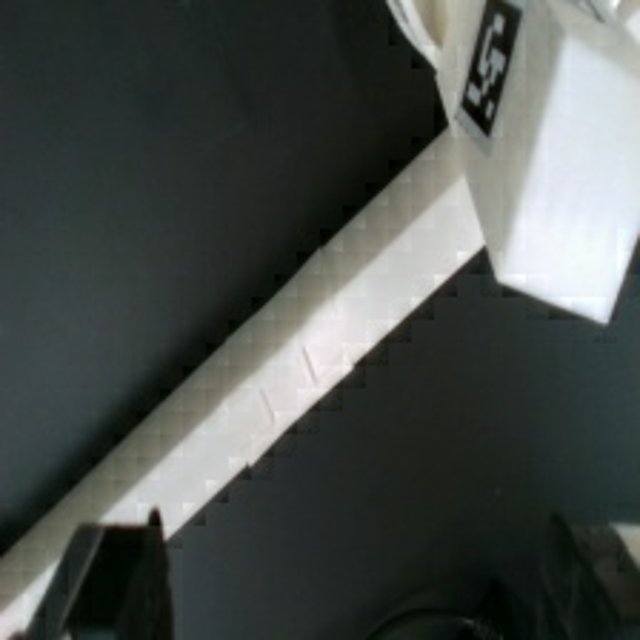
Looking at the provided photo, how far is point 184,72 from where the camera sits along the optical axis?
0.178 meters

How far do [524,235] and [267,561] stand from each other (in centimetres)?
18.0

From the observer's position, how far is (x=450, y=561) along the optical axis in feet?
0.874

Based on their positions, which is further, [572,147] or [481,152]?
[481,152]

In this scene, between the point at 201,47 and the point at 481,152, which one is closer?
the point at 481,152

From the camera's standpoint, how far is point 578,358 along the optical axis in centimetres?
24.1

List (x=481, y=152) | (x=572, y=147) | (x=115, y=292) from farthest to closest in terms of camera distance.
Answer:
(x=115, y=292)
(x=481, y=152)
(x=572, y=147)

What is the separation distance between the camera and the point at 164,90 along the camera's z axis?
0.178 meters

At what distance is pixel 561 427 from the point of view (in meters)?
0.251

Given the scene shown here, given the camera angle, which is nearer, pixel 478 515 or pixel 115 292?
pixel 115 292

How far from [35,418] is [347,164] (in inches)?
6.17

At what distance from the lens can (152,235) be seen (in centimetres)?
19.3

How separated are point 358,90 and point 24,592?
0.621 ft

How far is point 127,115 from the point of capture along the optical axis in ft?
0.587

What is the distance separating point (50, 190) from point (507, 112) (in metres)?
0.171

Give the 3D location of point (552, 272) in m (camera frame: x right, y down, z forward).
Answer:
(0.059, -0.006, 0.118)

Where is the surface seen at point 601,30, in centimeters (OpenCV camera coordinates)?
(6.6, -3.8, 10.8)

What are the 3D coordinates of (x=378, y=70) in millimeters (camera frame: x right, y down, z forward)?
(22, -57, 187)

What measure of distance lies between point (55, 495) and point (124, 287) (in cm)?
7.4

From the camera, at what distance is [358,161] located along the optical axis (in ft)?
0.643

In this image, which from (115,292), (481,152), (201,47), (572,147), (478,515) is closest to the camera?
(572,147)

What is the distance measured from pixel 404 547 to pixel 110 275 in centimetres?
17.4

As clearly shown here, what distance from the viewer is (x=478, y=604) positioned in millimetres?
279
